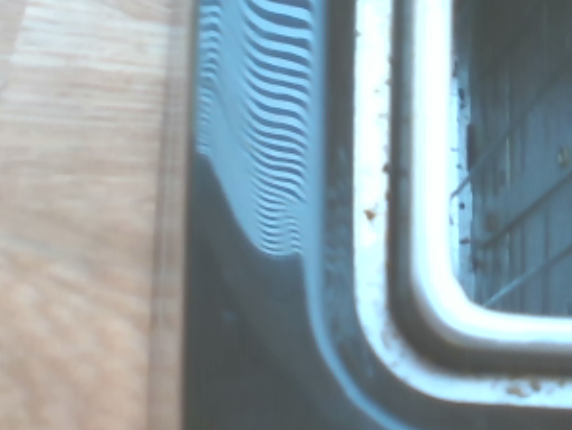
What's the depth of the surface at <91, 173> in this frame in centimetres? No need to be exact. Reply in plain English.
Around 27 cm.
what is distance of the surface at <81, 246> to the camera
Give it in centimetres. No need to be exact. Reply in plain English.
Somewhere near 26 cm.
Looking at this photo, what's the depth of the surface at <22, 302> in centimetres? No need to be exact. Reply in plain English.
The surface at <22, 302> sits about 26 cm away.
If I'm looking through this camera, how far away is the surface at <27, 89> in centimetres? No need to be exact. Reply in plain English.
It's 27 cm away.
Distance from the surface at <91, 173> to the surface at <22, 379> in centimetres? No need to be exact. Reply in plain English.
About 5 cm.
Distance of the surface at <29, 166> from camera < 50 cm? (yes/no)
yes
